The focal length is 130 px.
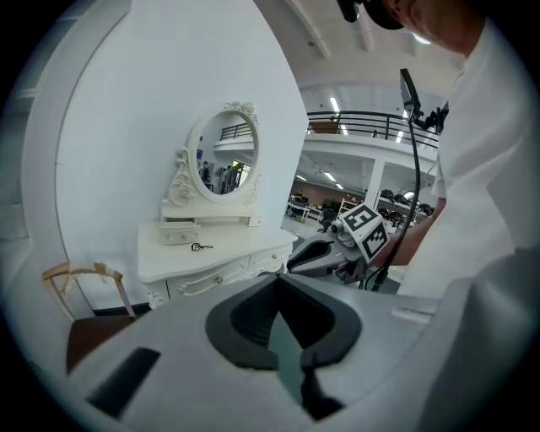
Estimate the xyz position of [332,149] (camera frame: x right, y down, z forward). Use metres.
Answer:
(1.705, -1.883, 3.209)

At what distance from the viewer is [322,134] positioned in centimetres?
320.8

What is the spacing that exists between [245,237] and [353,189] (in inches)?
276.18

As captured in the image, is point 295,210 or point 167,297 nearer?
point 167,297

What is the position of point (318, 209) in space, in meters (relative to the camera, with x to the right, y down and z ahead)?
(2.427, -0.308, 6.582)

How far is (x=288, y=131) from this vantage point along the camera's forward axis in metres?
1.327

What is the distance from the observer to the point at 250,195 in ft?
3.849

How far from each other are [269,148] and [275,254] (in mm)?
989

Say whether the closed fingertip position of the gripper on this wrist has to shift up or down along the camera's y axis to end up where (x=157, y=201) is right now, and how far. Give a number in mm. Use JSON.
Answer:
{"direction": "up", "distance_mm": 138}

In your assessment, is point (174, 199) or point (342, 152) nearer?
point (174, 199)

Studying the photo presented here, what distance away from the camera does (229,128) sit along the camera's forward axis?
0.810 meters

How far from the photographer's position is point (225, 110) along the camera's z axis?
2.228 ft

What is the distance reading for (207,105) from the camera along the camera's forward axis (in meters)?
0.613

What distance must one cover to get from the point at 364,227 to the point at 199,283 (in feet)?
1.945

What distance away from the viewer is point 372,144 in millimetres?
2516

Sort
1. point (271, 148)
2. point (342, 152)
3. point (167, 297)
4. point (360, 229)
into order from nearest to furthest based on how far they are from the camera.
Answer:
point (360, 229) < point (167, 297) < point (271, 148) < point (342, 152)

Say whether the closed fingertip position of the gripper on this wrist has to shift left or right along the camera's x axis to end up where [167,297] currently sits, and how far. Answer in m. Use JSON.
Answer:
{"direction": "left", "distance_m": 0.402}

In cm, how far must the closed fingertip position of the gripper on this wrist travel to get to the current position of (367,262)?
18.5

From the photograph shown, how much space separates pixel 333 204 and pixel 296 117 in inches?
231.47

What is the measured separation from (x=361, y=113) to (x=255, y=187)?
3903 mm

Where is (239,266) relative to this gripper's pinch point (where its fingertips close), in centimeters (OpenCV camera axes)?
(-19.1, 22.0, 53.4)

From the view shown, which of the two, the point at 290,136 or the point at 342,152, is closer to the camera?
the point at 290,136

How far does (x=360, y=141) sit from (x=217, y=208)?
3738mm

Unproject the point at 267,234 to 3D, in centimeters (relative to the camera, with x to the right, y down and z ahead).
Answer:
(-5.0, 16.0, 102.7)

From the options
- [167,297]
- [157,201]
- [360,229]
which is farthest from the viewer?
[157,201]

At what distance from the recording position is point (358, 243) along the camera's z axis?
181 mm

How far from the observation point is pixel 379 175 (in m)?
2.675
